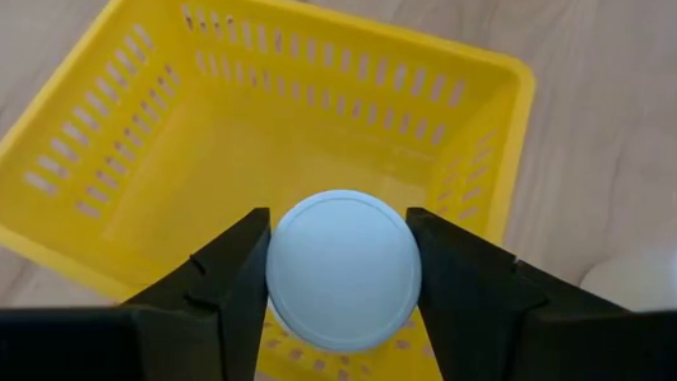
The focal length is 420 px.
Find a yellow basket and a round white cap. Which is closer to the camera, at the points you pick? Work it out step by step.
Yellow basket: pixel (233, 100), depth ≈ 20.1 cm
Round white cap: pixel (343, 266), depth ≈ 9.5 cm
Depths: 9.5 < 20.1
Answer: round white cap
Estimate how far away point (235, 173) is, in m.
0.19
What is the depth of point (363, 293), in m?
0.09
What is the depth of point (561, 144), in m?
0.18
